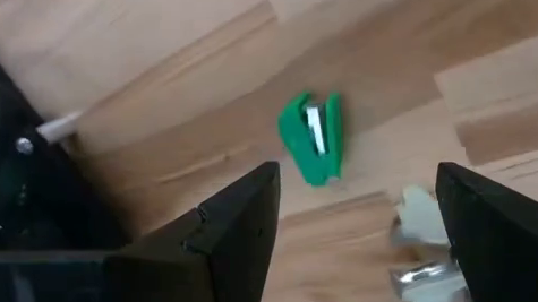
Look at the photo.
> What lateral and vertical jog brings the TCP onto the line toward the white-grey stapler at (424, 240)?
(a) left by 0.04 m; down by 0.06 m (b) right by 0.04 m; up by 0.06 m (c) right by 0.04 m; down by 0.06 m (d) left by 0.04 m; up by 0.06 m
(c) right by 0.04 m; down by 0.06 m
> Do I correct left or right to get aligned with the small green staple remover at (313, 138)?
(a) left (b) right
(a) left
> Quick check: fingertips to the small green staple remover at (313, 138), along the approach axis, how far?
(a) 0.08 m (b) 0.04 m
(b) 0.04 m
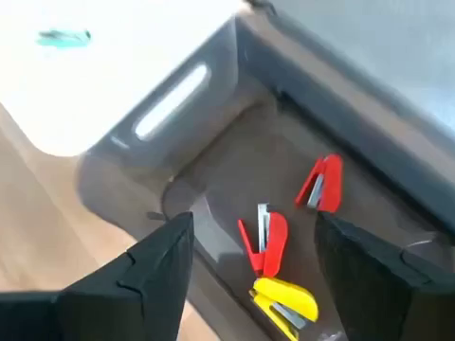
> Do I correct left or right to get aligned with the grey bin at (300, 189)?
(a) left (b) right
(b) right
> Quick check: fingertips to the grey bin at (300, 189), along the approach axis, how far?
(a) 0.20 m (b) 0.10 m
(b) 0.10 m
